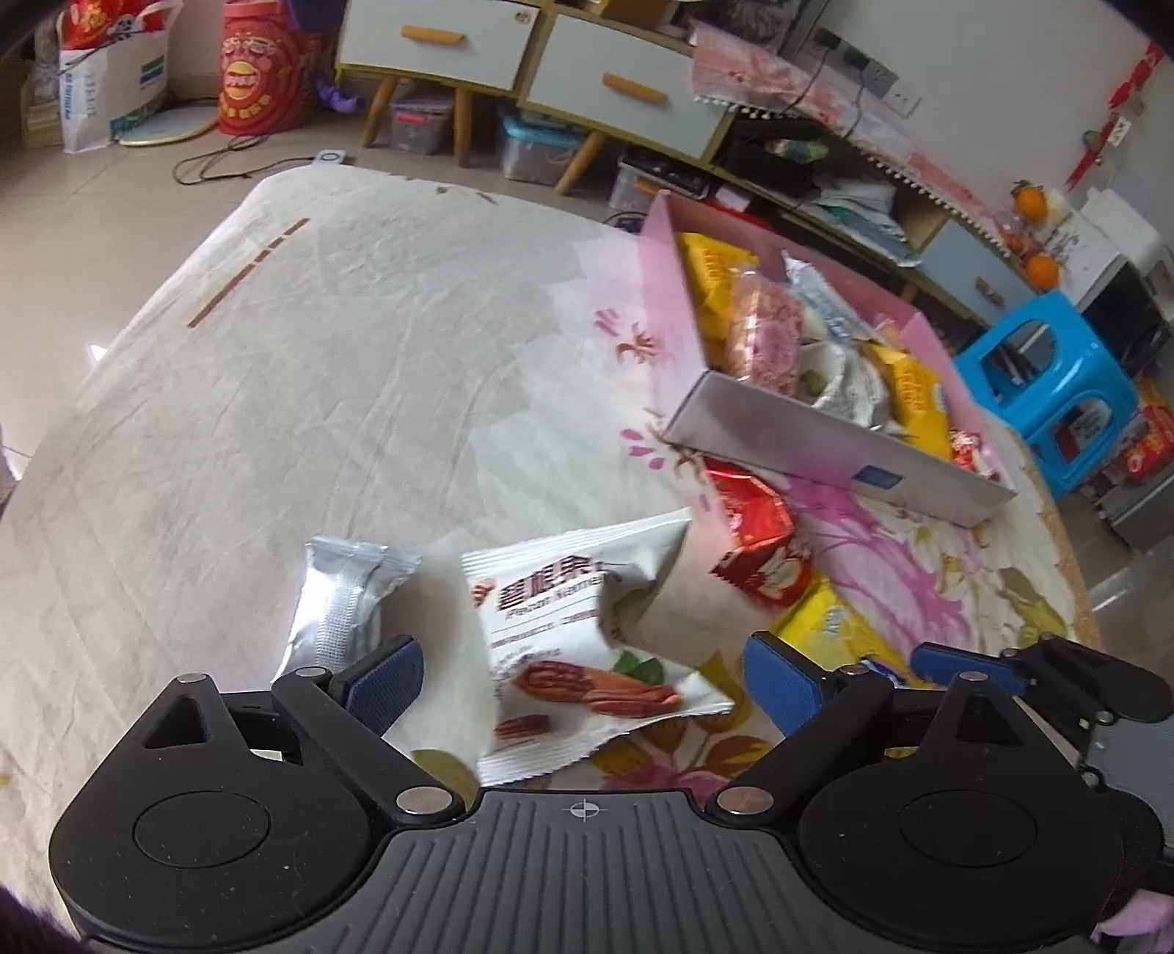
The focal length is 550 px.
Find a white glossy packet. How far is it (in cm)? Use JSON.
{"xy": [548, 601], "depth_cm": 14.9}
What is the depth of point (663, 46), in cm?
70.7
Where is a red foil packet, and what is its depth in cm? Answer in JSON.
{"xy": [768, 564], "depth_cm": 20.6}
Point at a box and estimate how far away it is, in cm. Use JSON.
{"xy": [719, 415], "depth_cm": 23.6}
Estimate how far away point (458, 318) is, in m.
0.254
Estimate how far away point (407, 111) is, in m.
0.859
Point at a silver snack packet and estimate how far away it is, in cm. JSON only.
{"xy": [348, 574], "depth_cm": 16.0}
